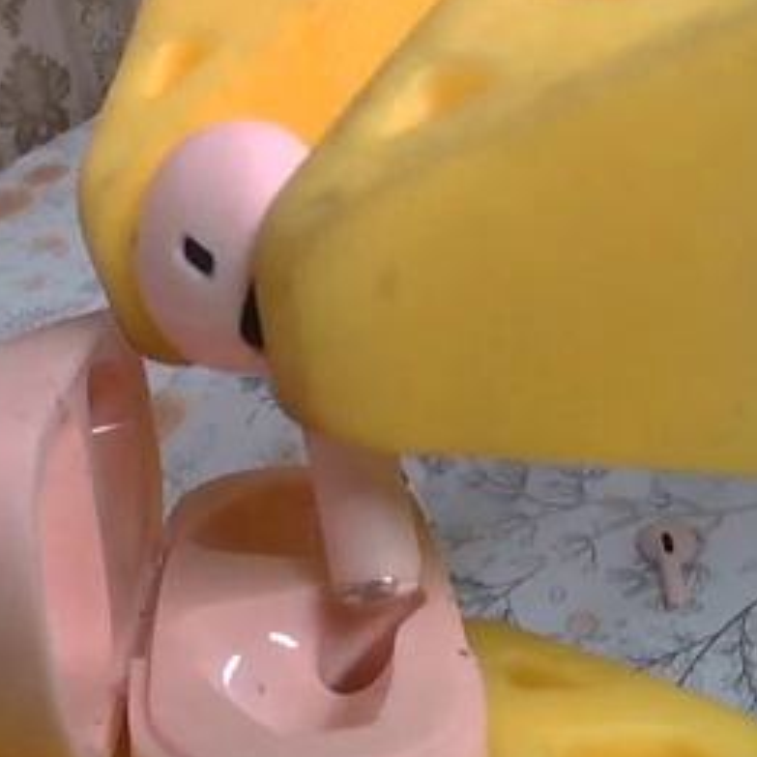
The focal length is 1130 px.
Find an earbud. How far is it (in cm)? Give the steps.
Location: (210, 195)
Edges: (188, 356), (236, 124)
Apparent size = √((236 - 188)² + (356 - 124)²) = 237 px
Actual size ≈ 1.5 cm
Distance = focal length · actual size / apparent size = 1130 · 1.5 / 237 = 7.2 cm
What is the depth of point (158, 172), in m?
0.073
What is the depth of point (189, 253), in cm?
6.9
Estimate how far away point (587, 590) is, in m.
0.360
